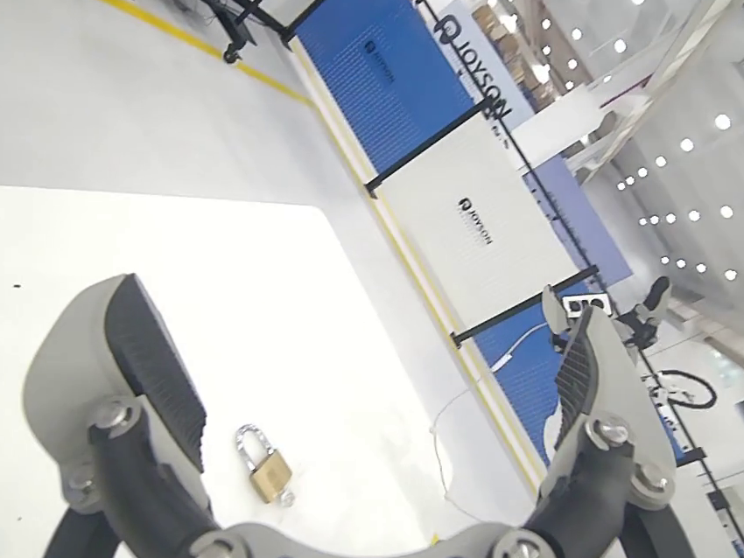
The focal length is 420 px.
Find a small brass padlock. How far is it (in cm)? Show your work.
Location: (270, 477)
Edge pixels: (245, 425), (286, 505)
Apparent size = √((286 - 245)² + (505 - 425)²) = 90 px
True size ≈ 9.4 cm
Depth = focal length · true size / apparent size = 420 · 9.4 / 90 = 43.9 cm
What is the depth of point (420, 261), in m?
3.27
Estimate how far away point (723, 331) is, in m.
9.39
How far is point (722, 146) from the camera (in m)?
8.66
